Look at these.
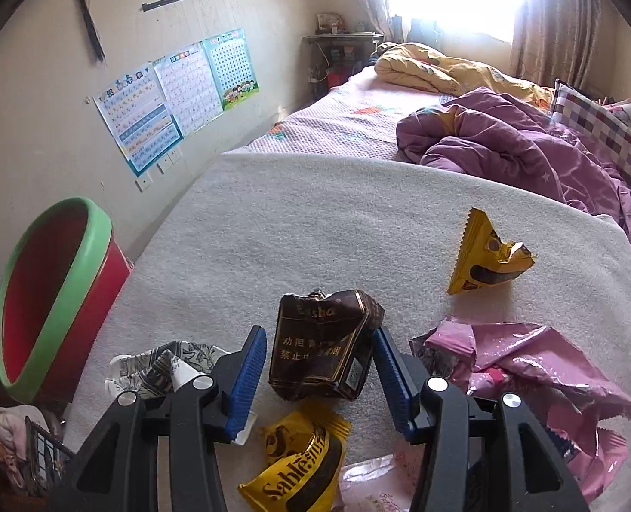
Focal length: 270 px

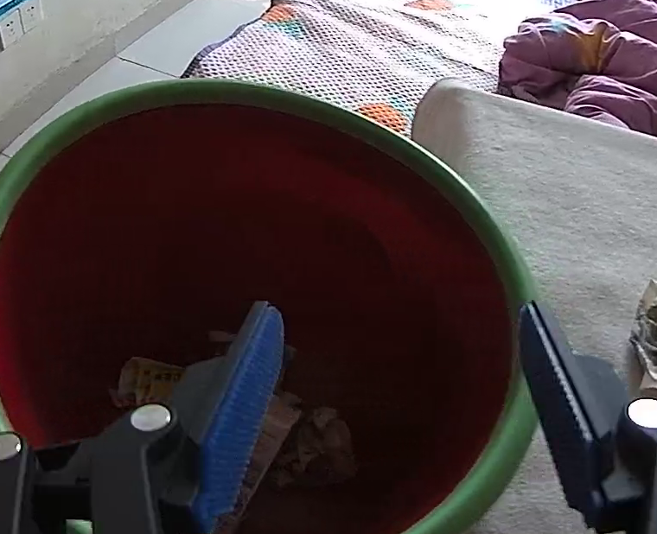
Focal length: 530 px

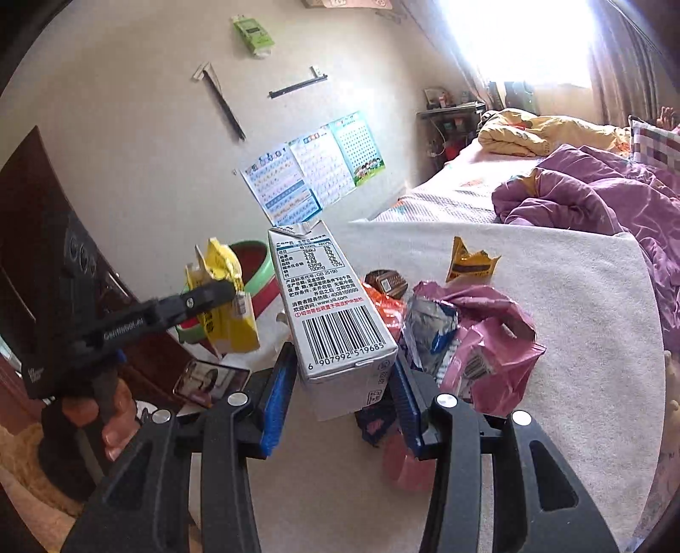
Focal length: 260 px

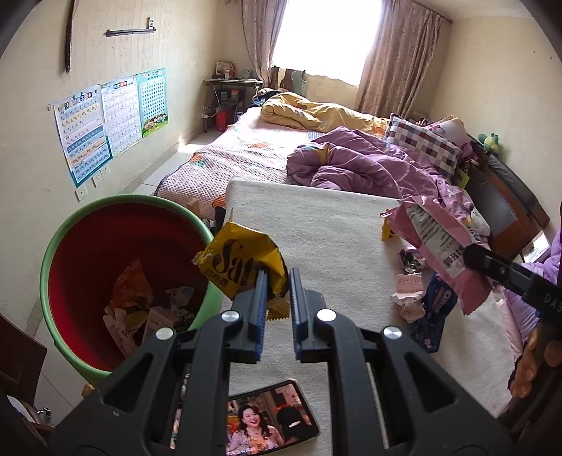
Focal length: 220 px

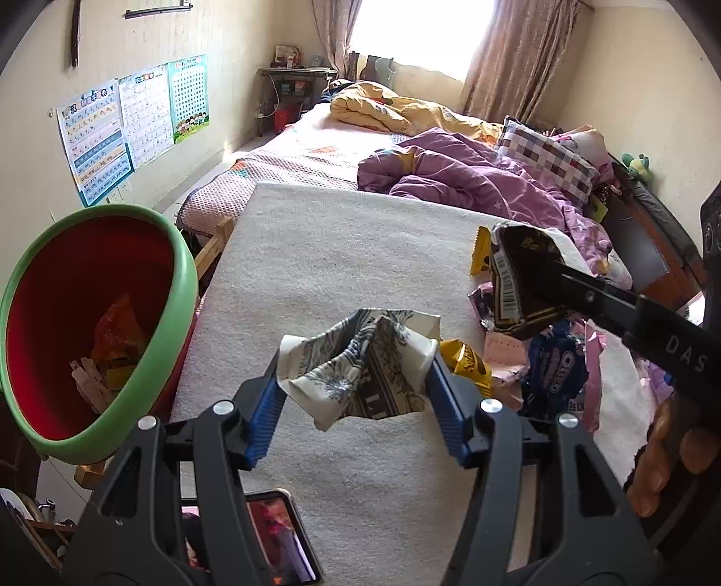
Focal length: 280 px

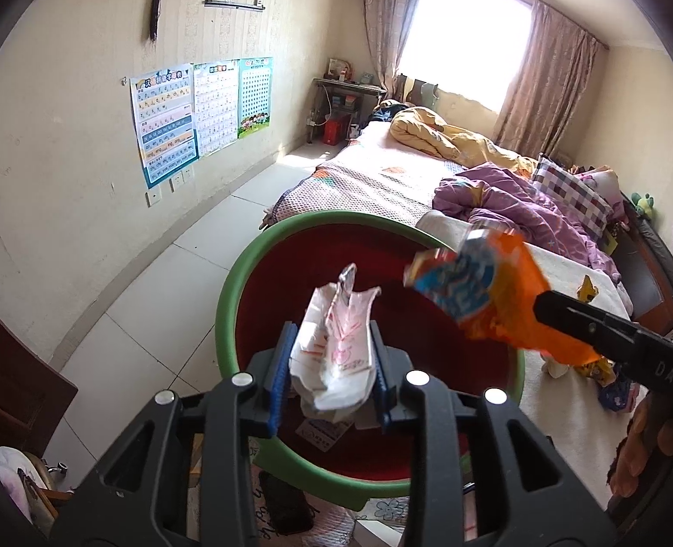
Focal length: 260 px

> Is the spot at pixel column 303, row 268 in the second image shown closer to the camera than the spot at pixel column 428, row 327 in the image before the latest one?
No
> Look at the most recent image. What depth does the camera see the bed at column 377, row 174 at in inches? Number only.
46.9
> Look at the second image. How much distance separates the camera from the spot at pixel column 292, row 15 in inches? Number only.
41.5
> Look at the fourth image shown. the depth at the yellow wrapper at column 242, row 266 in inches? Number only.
4.6
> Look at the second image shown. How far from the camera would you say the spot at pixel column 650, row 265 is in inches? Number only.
11.8
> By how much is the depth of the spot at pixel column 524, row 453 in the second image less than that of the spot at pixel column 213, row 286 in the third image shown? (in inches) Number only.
1.3
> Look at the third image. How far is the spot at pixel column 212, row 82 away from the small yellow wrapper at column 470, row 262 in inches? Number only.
70.4
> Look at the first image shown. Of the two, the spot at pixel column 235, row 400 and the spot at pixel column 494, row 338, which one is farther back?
spot at pixel column 494, row 338
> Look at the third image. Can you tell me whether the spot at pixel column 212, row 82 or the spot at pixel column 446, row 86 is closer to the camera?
spot at pixel column 212, row 82
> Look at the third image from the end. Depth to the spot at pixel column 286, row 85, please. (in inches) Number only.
93.7
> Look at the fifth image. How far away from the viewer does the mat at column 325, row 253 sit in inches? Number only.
10.7
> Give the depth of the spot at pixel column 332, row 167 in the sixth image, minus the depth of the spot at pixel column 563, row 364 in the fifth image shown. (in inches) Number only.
38.1
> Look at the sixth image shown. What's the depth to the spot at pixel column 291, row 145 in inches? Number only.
91.0
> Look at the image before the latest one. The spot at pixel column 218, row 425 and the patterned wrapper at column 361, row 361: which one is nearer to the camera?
spot at pixel column 218, row 425
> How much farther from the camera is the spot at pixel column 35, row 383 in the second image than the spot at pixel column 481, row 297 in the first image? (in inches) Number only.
2.4
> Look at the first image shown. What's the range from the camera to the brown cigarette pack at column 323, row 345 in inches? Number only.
4.4
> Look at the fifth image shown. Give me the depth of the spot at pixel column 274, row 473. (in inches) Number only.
5.4
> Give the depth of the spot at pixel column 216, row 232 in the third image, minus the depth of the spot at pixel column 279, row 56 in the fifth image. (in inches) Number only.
-20.5
